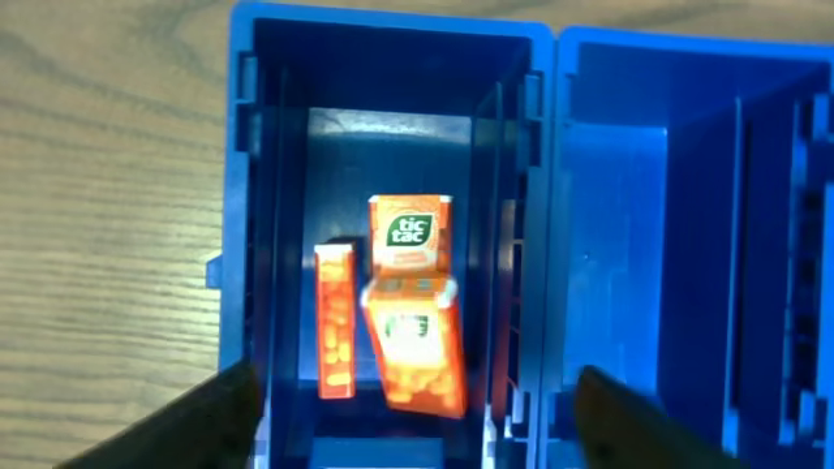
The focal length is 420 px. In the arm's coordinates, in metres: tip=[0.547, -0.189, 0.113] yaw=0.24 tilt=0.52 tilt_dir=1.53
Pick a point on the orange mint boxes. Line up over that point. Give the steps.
Orange mint boxes: at (416, 371)
Where the gripper would land: (391, 330)
Gap right in the image ≈ 0.011 m
Gap up in the image ≈ -0.018 m
Image right, in the arm's axes = (cos(yaw), sin(yaw)) = (cos(0.24), sin(0.24)) = (0.971, 0.238)
Image up, in the arm's axes = (-sin(yaw), cos(yaw)) = (-0.238, 0.971)
Move = gap right · image right + gap up · image up = 0.011 · (0.971, 0.238) + (-0.018) · (-0.238, 0.971) = (0.015, -0.015) m
Goal = tip + move = (0.547, -0.189) + (0.015, -0.015) = (0.562, -0.204) m
Length of the move = √(0.015² + (-0.015)²) = 0.021 m
Already lined up (within 0.02 m)? 0.021 ≥ 0.02, so no
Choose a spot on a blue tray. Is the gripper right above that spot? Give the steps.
Blue tray: at (390, 26)
Where the gripper would land: (391, 330)
Gap right in the image ≈ -0.004 m
Gap up in the image ≈ 0.101 m
Image right, in the arm's axes = (cos(yaw), sin(yaw)) = (cos(0.24), sin(0.24)) = (0.971, 0.238)
Image up, in the arm's axes = (-sin(yaw), cos(yaw)) = (-0.238, 0.971)
Move = gap right · image right + gap up · image up = -0.004 · (0.971, 0.238) + 0.101 · (-0.238, 0.971) = (-0.028, 0.097) m
Goal = tip + move = (0.547, -0.189) + (-0.028, 0.097) = (0.519, -0.092) m
Length of the move = √((-0.028)² + 0.097²) = 0.101 m
Lined up (within 0.02 m)? 0.101 ≥ 0.02, so no
